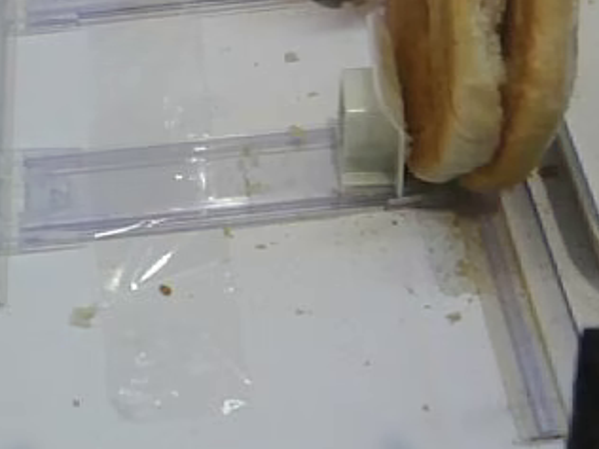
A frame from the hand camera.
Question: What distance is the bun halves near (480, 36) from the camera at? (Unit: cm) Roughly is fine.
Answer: About 26 cm.

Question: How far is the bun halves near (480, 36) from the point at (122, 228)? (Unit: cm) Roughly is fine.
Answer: About 14 cm.

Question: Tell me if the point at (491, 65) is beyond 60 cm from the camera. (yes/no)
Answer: No.

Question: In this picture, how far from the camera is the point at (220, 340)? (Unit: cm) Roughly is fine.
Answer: About 30 cm.

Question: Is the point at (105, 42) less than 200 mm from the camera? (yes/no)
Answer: No.

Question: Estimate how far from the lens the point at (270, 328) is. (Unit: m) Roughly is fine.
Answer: About 0.30 m.

